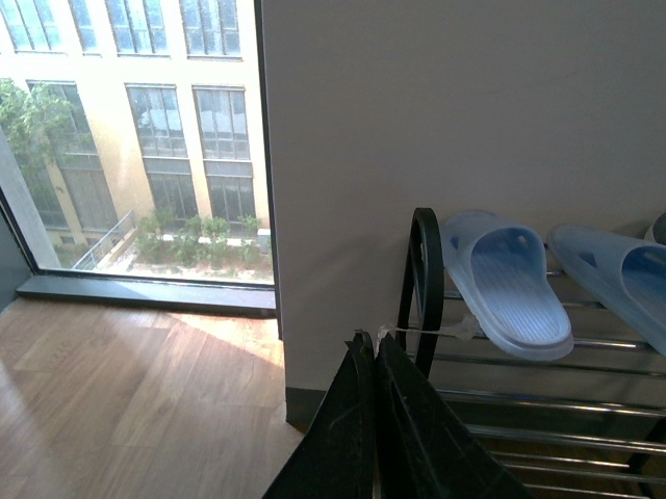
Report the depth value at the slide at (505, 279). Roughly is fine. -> Approximately 43 cm.
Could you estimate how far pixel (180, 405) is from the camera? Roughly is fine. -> Approximately 91 cm.
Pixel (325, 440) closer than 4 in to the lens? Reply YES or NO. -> YES.
